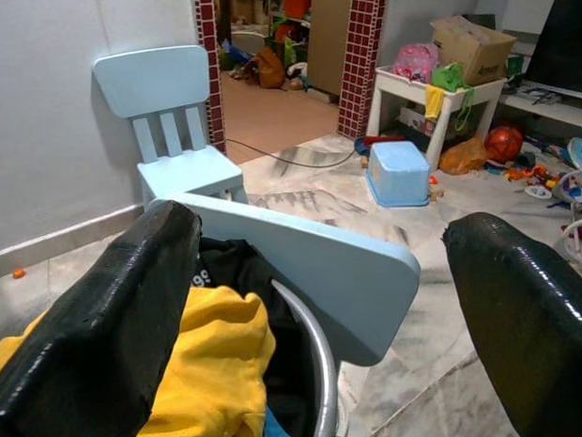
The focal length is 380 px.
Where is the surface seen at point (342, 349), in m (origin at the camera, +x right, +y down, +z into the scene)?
(0.068, 0.175, 0.515)

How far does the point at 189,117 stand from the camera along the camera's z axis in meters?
1.343

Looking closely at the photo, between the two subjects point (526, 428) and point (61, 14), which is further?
point (61, 14)

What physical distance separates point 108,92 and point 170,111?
0.198 m

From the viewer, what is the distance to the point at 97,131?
1240mm

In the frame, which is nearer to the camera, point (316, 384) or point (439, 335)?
point (316, 384)

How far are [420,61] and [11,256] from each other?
177.5cm

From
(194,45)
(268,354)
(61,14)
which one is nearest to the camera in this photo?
(268,354)

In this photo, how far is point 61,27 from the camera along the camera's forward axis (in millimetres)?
1068

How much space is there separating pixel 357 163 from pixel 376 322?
1474mm

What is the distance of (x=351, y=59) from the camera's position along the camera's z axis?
191.0cm

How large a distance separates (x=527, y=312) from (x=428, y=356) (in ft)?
3.578

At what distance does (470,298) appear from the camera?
0.090 m

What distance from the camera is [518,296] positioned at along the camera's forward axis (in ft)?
0.235

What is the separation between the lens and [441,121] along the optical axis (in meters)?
1.700

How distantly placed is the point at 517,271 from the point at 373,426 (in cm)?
97.1

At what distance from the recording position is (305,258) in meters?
0.474

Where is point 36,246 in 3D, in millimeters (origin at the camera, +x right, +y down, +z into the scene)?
(-834, 92, 1253)

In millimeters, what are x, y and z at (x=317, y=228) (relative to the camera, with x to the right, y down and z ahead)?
(32, 13, 463)

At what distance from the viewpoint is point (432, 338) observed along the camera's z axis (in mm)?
1092

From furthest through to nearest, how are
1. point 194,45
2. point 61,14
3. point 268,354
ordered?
point 194,45
point 61,14
point 268,354

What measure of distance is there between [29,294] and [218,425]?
1187mm

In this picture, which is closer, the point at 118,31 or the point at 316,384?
the point at 316,384
